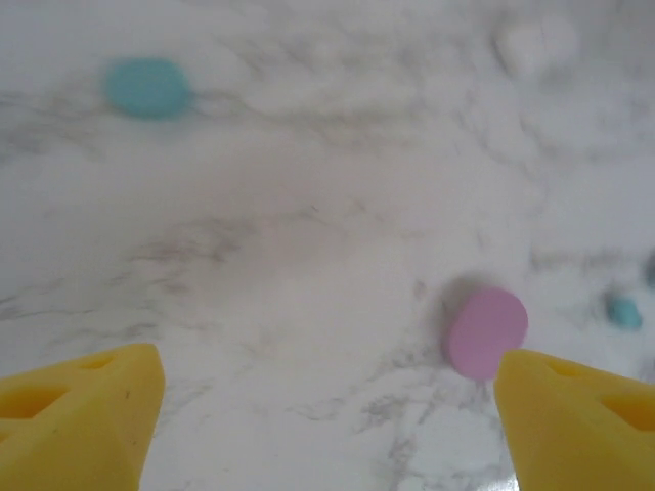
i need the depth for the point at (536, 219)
0.284 m
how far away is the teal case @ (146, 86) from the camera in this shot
0.280 m
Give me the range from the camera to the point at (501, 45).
0.306 m
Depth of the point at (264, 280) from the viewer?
0.273 m
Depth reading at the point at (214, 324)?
0.266 m
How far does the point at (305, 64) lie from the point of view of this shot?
0.313 m
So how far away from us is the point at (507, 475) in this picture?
0.245 m
